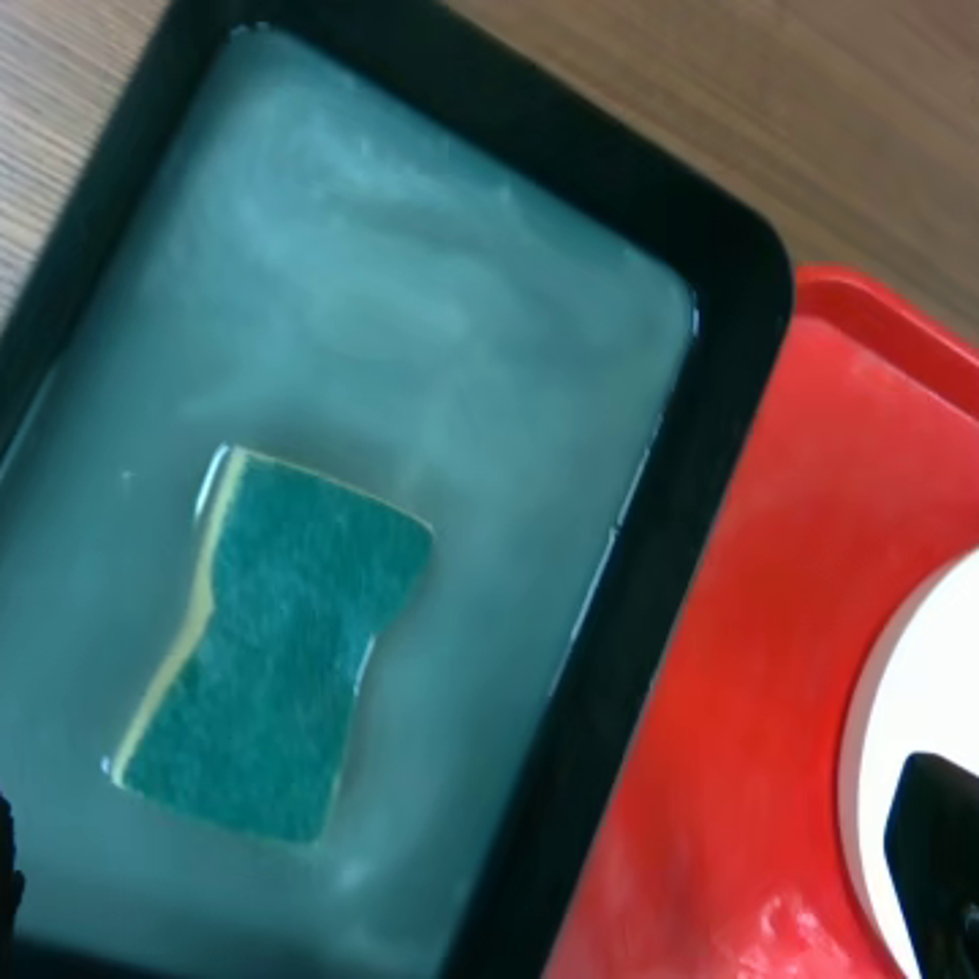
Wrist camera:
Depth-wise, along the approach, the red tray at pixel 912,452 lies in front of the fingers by 227 millimetres.
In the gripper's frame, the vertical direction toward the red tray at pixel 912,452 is down.
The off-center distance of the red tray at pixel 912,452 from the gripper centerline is 171 millimetres to the right.
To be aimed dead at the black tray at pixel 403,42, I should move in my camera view up.
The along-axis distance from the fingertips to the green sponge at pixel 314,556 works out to 124 millimetres.
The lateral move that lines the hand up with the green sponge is 34 millimetres to the left.
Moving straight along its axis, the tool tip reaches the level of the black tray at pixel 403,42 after 198 millimetres.
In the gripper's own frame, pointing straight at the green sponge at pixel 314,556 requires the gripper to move down.
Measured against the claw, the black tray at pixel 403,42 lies left.
